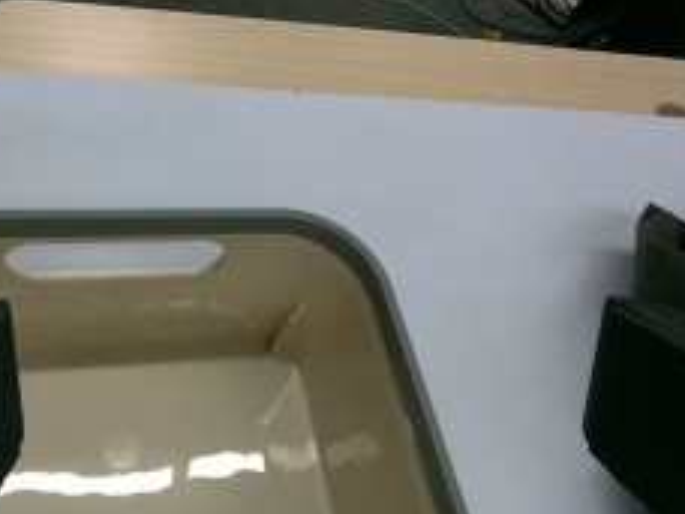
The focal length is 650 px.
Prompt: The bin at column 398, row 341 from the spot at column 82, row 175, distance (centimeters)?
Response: 20.3 cm

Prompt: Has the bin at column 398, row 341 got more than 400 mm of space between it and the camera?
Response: no

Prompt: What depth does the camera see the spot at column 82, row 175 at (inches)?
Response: 13.4 in

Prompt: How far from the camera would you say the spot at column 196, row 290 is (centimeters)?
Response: 27.5 cm

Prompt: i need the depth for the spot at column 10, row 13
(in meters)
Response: 0.421 m

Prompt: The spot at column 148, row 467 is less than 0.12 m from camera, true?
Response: no

